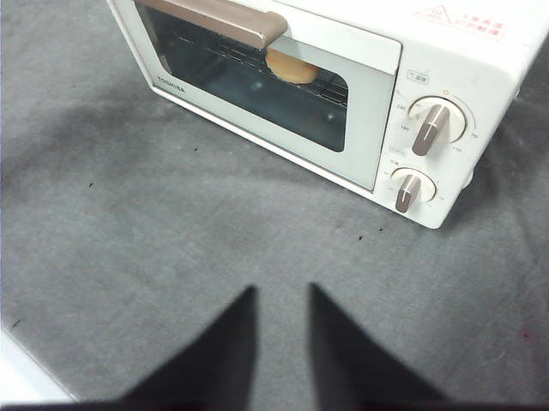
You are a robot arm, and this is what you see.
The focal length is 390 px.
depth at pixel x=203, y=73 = 46.2 centimetres.
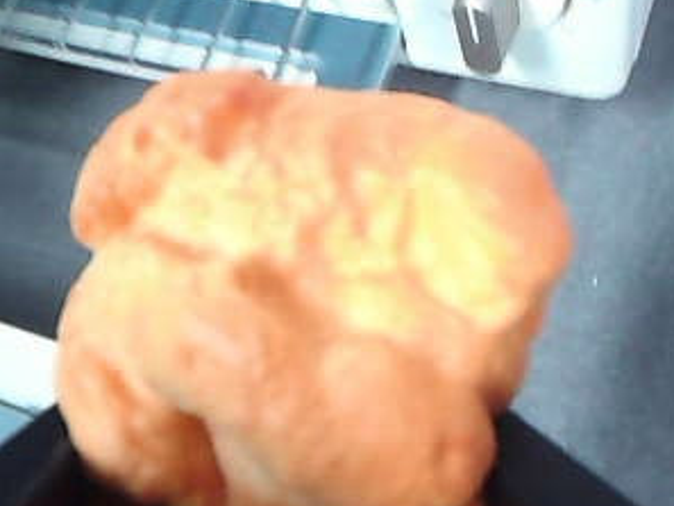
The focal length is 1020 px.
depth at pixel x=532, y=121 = 33.1 centimetres.
